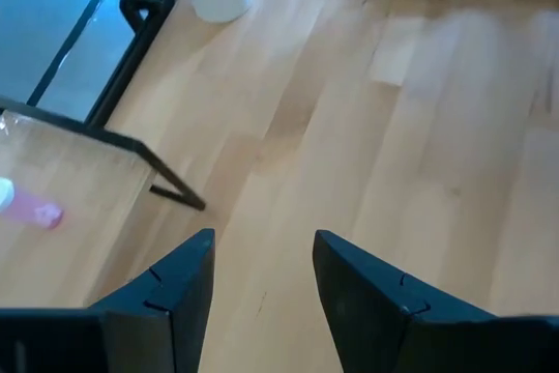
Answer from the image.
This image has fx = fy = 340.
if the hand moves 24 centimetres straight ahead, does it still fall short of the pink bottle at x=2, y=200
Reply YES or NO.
NO
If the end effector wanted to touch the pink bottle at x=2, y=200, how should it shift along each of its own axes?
18 centimetres to the left, 3 centimetres down and 12 centimetres forward
